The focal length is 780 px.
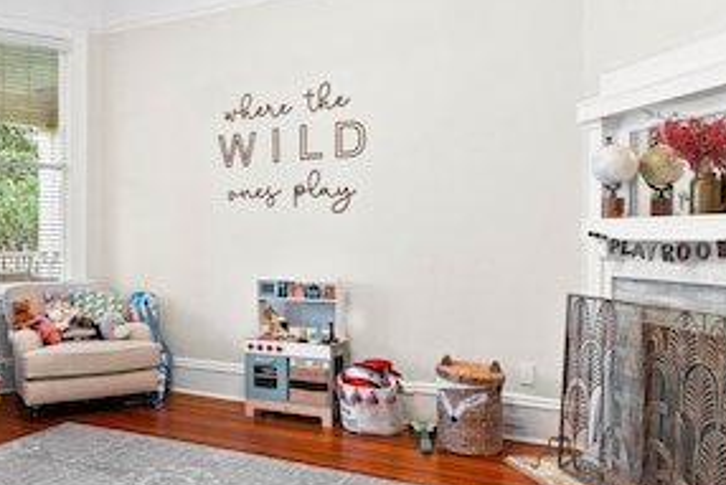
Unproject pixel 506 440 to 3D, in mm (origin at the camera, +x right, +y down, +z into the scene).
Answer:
(766, 1122, 4679)

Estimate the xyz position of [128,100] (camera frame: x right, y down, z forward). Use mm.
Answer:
(-1800, -1095, 5735)

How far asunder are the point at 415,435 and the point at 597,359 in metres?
1.12

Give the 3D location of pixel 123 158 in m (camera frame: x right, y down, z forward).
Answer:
(-1.85, -0.65, 5.77)

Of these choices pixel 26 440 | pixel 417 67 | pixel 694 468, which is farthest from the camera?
pixel 417 67

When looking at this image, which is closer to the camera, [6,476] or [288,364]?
[6,476]

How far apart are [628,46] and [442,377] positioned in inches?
75.3

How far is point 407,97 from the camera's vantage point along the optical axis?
4.93 m

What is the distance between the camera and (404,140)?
493 centimetres

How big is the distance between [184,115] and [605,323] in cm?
315

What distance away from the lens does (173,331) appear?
559 centimetres

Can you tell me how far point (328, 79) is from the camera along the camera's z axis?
5.12m

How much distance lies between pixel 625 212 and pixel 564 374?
861mm

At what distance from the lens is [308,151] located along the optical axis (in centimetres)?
517

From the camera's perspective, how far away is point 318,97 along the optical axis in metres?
5.14

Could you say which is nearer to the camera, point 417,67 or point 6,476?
point 6,476

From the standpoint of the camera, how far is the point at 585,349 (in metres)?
4.16

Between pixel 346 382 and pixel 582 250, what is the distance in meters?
1.49

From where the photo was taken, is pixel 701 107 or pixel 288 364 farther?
pixel 288 364

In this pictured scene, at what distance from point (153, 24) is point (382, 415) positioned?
326 cm

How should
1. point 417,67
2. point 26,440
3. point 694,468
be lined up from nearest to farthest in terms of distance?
point 694,468
point 26,440
point 417,67

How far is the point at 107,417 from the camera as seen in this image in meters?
4.73

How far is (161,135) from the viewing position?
5627 mm
